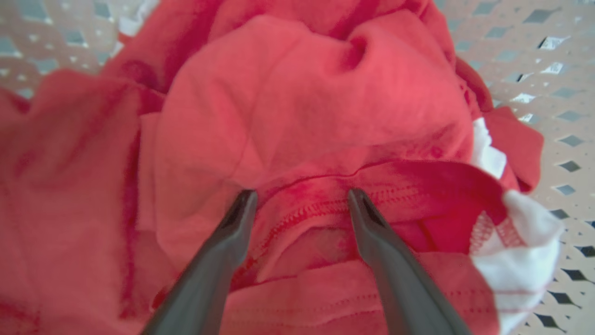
Input: How far away from the viewer does the point at (544, 77) sit?
Output: 89 millimeters
Input: What's the z-distance of the point at (86, 52) from the camera?
Output: 79 millimeters
Input: I'd like the distance from the camera to the point at (399, 310).
Output: 61 millimeters
